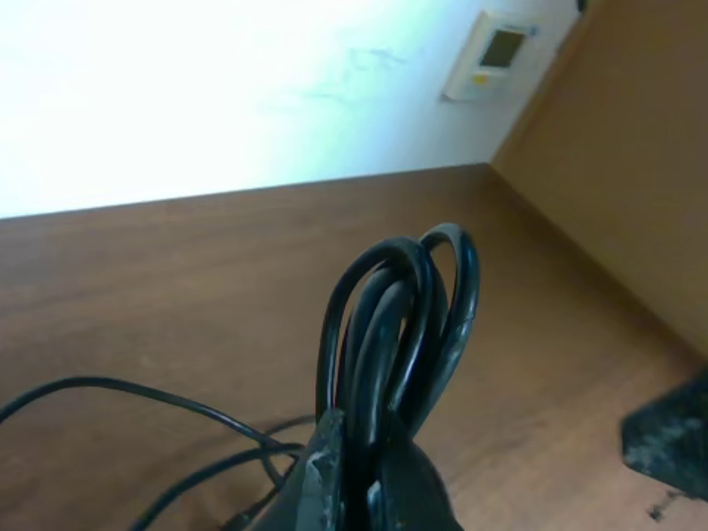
- What's the camera's distance to the point at (388, 457)?
- 0.072 meters
- The point at (463, 89) is it farther from camera than the point at (223, 90)?
- yes
- Which is nearer to the camera, would you say: the point at (562, 151) or the point at (55, 339)?
- the point at (55, 339)
- Kindly provide the distance between the point at (463, 89) and the point at (223, 90).
- 0.372 meters
- Taking 0.5 meters as the threshold, is the point at (555, 68) beyond it from the camera?
- yes
- How much distance separates the camera from the point at (19, 450)?
- 0.332 meters
- What is the Euclidean distance between the point at (55, 339) and the point at (19, 450)?
- 0.093 meters
